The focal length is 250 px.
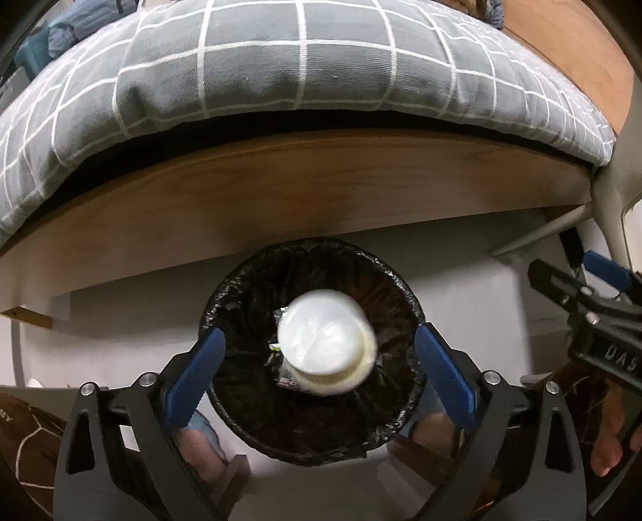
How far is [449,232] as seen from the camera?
63.6 cm

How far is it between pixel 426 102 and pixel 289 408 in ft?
1.310

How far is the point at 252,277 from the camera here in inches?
11.84

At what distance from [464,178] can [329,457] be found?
1.184ft

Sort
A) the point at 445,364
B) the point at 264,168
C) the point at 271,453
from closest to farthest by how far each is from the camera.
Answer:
the point at 445,364
the point at 264,168
the point at 271,453

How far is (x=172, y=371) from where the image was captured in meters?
0.073

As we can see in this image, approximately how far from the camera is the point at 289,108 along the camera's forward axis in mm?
116

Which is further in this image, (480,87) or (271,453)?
(271,453)

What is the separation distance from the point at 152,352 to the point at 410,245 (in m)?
0.699

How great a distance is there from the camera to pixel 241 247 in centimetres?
28.9

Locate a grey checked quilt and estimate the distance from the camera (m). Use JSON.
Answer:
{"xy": [280, 64], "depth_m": 0.089}

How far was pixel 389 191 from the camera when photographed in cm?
24.5

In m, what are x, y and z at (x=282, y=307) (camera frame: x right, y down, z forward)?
(-0.059, 0.072, 0.395)

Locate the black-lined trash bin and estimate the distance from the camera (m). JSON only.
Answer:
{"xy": [225, 296], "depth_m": 0.281}

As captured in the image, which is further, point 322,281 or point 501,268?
point 501,268

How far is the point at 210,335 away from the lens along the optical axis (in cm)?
10.2

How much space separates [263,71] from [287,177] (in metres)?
0.106

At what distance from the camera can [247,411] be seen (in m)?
0.263

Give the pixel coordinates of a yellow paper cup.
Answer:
(327,346)

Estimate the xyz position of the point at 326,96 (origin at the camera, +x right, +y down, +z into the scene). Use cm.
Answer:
(0.4, -8.9, 11.0)
